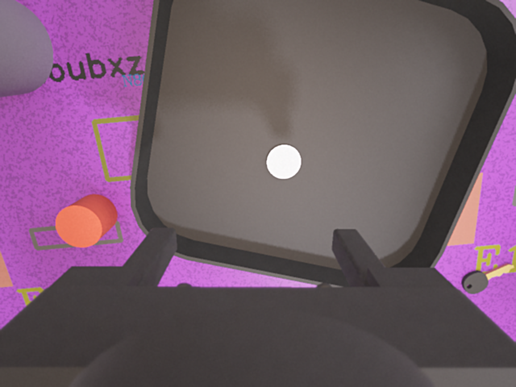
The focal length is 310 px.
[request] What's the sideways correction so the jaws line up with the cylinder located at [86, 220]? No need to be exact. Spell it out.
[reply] four inches left
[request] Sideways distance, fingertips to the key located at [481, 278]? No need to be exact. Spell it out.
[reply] seven inches right
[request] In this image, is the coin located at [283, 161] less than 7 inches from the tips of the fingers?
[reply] yes
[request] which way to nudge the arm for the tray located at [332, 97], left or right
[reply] right
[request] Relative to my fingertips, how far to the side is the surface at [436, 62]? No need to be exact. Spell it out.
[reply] four inches right
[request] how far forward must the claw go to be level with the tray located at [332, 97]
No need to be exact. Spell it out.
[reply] three inches
